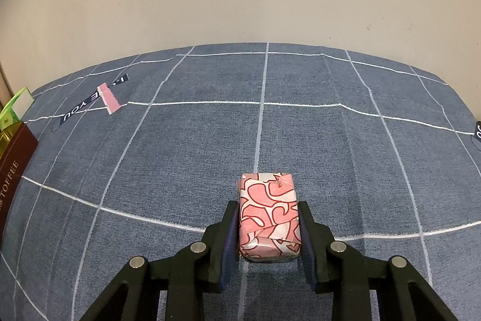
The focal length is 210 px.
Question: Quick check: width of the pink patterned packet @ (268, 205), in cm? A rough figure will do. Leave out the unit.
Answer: 3

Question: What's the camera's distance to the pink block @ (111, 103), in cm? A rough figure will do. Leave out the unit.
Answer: 21

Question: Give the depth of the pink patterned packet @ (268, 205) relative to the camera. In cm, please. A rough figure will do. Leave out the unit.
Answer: 10

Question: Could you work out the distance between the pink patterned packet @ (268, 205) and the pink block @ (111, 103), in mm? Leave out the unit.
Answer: 247

